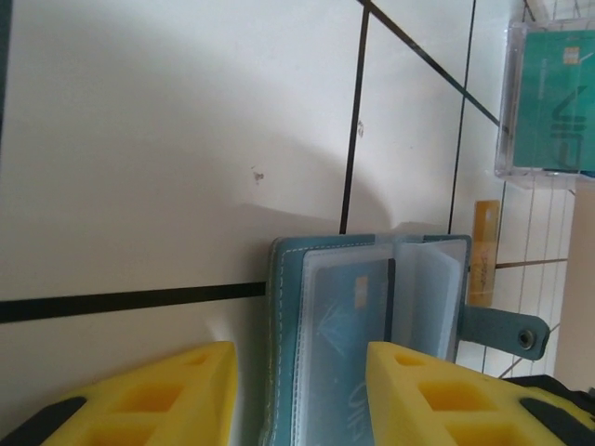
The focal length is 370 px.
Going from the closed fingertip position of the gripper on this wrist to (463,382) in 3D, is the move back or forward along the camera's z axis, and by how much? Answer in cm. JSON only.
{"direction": "back", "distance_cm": 2.3}

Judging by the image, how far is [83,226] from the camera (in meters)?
0.07

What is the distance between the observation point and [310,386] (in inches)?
4.14

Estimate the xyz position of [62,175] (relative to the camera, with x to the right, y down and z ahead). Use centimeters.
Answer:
(-4.3, -0.9, 6.7)

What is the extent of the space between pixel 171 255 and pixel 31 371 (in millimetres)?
33

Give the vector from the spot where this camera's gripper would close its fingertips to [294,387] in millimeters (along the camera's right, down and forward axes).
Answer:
(-2, 10, 7)

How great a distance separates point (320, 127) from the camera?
0.12 meters

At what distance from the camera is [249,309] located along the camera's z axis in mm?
103

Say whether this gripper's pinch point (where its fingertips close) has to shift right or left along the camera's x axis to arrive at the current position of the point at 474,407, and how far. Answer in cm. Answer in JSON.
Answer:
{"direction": "right", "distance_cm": 3.2}

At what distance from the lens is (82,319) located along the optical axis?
72mm

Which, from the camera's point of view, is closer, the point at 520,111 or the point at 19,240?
the point at 19,240

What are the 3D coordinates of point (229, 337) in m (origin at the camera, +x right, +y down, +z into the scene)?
(-0.018, 0.030, 0.099)

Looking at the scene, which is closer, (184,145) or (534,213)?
(184,145)

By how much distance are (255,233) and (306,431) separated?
59mm

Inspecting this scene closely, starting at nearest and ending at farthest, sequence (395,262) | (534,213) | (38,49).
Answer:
(38,49) < (395,262) < (534,213)

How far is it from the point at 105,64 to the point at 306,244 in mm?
62

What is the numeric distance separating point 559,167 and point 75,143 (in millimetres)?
280

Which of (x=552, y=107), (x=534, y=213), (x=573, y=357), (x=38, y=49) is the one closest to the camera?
(x=38, y=49)

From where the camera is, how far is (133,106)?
0.07m

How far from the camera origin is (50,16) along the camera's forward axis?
0.209ft

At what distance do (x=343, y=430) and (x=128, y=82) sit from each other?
0.12 metres

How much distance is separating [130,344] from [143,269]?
0.64 inches

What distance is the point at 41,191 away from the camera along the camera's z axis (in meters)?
0.07

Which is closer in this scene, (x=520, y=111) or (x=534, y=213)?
(x=520, y=111)

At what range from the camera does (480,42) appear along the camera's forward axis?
213 millimetres

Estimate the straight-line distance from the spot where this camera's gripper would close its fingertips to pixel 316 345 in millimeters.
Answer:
13

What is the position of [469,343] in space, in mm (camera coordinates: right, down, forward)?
(117, 80, 247)
